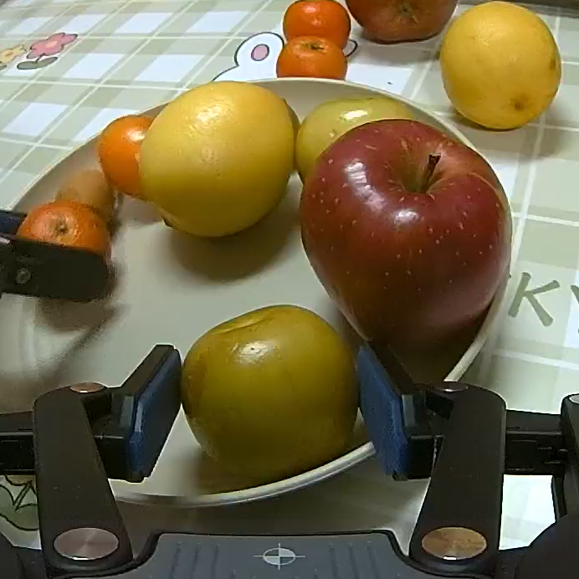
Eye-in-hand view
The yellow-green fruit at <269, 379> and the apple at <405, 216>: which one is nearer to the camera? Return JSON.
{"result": "yellow-green fruit"}
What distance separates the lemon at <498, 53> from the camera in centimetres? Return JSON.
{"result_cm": 23.8}
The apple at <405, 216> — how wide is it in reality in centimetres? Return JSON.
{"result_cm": 5.6}
